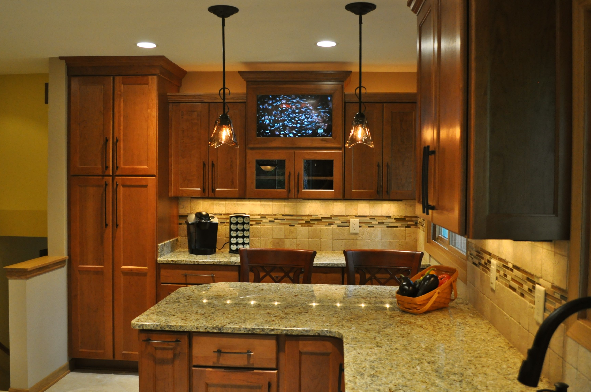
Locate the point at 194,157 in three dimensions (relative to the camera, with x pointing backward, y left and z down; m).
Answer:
(-4.06, 0.84, -0.32)

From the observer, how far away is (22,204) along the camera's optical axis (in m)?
4.50

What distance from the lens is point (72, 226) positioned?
3.91 meters

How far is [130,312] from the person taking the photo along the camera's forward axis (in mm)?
3865

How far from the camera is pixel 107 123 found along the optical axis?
3.85 meters

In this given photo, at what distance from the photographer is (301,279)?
12.4 feet

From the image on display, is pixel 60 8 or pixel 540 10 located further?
pixel 60 8

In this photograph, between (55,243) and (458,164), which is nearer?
(458,164)

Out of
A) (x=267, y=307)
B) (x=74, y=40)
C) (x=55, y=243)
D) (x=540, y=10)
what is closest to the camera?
(x=540, y=10)

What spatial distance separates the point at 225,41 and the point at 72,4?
1.02 m

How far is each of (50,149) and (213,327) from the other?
2.68m

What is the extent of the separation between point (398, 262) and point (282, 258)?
2.25 feet

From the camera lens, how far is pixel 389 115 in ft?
13.0

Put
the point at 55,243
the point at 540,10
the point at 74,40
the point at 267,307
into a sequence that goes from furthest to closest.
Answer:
the point at 55,243, the point at 74,40, the point at 267,307, the point at 540,10

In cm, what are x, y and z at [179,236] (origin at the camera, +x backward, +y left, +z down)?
(-437, 104, 37)

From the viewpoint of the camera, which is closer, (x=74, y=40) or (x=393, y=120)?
(x=74, y=40)

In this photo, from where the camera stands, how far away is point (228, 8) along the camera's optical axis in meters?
2.59

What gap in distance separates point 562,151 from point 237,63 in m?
3.05

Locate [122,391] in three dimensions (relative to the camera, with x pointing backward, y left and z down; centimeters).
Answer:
(-356, 127, 144)

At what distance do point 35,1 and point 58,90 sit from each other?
4.80 ft

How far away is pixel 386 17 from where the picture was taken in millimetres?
2763

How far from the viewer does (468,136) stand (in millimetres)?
1479

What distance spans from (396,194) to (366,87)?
980mm
